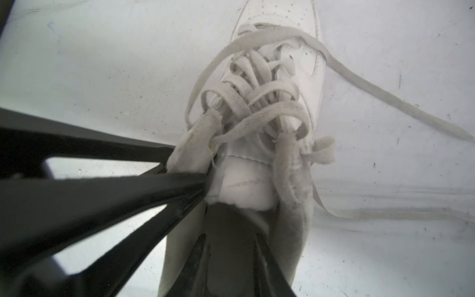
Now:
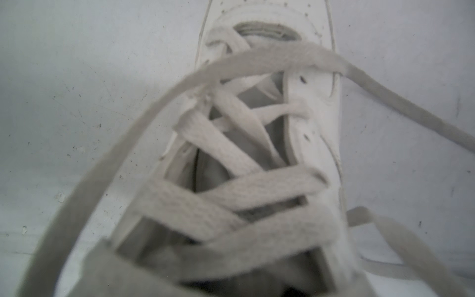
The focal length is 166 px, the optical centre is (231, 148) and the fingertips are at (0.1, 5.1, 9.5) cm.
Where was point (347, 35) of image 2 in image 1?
[322, 33]
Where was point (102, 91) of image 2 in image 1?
[144, 73]
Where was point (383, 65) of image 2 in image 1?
[345, 53]
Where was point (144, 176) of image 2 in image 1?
[171, 131]
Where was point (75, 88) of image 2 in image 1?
[125, 71]
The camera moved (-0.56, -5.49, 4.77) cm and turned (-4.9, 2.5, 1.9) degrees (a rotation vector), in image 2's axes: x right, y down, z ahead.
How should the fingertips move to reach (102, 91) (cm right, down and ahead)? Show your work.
Same point in image 1: (144, 73)
Lens distortion: small, but non-square pixels can throw off triangulation
Depth by eye ≈ 15.3 cm
Right of the camera ≈ -11.9 cm
Down from the camera ≈ -4.9 cm
From the fingertips = (right, down, depth) - fingertips = (-11.9, -4.9, 15.3) - (0.1, 5.1, 9.5) = (-12.0, -10.0, 5.8) cm
Would the fingertips close on that exact spot? no
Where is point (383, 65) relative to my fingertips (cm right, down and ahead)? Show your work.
Same point in image 1: (345, 53)
Lens distortion: small
Corrected for the turn = (345, 53) rotated by (4.9, -2.5, -1.9) degrees = (337, 32)
Disparity in x = 337 - 383 = -46 px
Pixels from centre = 337 - 231 = 106 px
Depth = (focal length · move right - pixels from centre · move ahead) / disparity = (166 · (-0.56) - 106 · 4.77) / (-46) = (-92.96 - 505.62) / (-46) = -598.58 / (-46) = 13.0 cm
Right of the camera ≈ 12.0 cm
Down from the camera ≈ -6.1 cm
From the fingertips = (right, down, depth) - fingertips = (12.0, -6.1, 13.0) - (0.1, 5.1, 9.5) = (11.9, -11.2, 3.5) cm
Would the fingertips close on that exact spot? no
